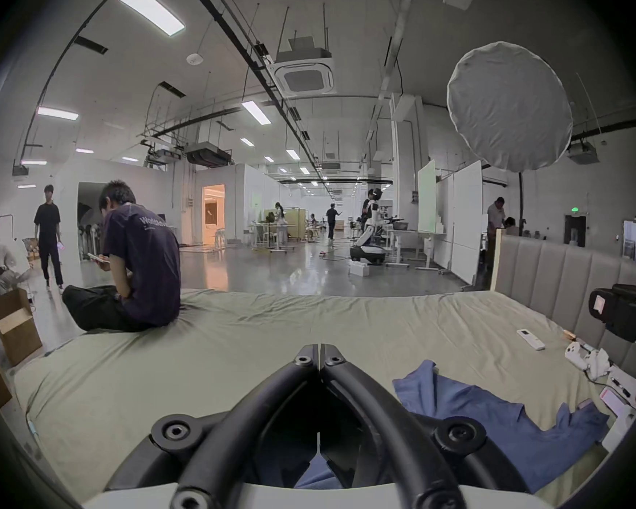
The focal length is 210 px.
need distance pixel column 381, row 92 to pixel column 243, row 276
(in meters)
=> ~5.234 m
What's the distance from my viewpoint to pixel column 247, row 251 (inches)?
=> About 225.5 in from the camera.
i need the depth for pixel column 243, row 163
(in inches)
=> 263.2 in from the camera.
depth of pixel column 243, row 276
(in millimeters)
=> It's 3326 mm away.
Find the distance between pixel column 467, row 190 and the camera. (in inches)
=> Roughly 98.1 in.
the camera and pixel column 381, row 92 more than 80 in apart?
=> Yes.
